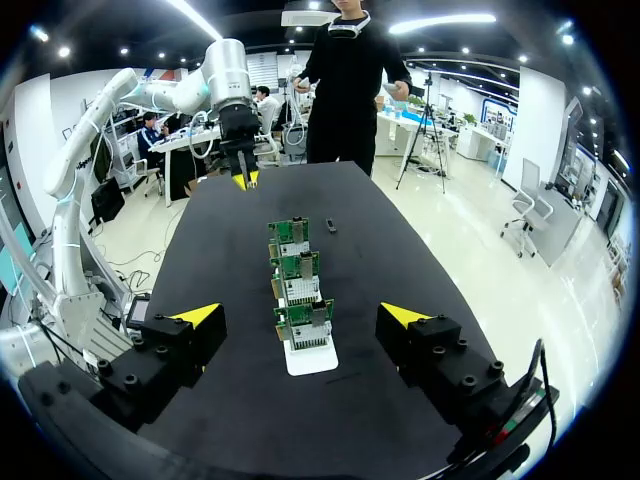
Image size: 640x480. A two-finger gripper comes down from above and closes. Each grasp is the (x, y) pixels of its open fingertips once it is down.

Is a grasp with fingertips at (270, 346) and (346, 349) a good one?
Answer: No

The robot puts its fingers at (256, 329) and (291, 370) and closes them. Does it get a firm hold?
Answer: No

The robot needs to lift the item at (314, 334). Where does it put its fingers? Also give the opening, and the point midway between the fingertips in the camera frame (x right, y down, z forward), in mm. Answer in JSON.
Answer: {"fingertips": [[268, 316], [341, 317]], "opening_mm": 85, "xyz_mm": [-5, 96, 229]}

